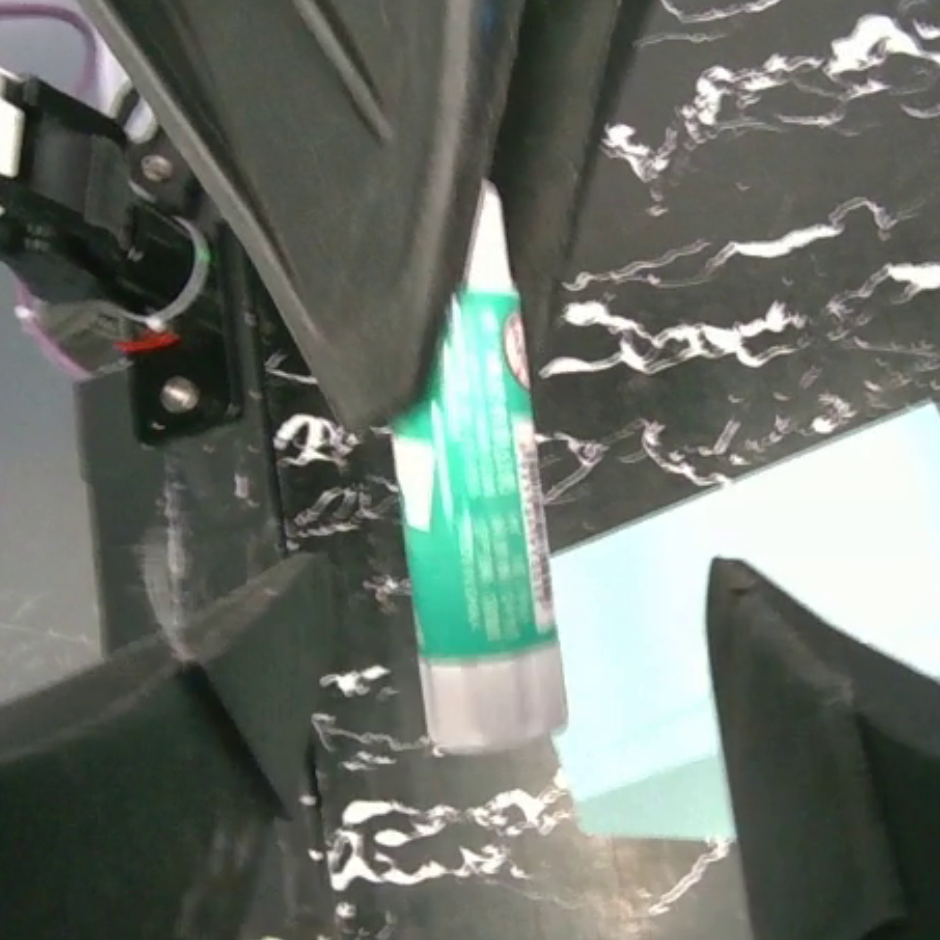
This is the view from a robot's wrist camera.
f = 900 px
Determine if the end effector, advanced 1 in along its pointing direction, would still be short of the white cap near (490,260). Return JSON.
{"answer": false}
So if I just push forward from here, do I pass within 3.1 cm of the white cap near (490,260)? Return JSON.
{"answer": false}
